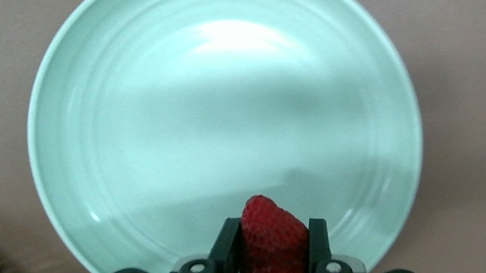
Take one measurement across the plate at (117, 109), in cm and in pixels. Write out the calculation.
True span ~ 19.4 cm
Edges: (28, 120), (417, 104)
Span in the image = sqrt((417 - 28)**2 + (120 - 104)**2) = 389 px
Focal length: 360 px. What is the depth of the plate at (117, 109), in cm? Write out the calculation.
Depth = focal length * true span / span in the image = 360 * 19.4 / 389 = 18.0 cm
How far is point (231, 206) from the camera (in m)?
0.208
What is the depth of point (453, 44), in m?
0.199
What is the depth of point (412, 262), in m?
0.220
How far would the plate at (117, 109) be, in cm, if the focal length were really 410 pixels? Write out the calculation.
Depth = focal length * true span / span in the image = 410 * 19.4 / 389 = 20.4 cm
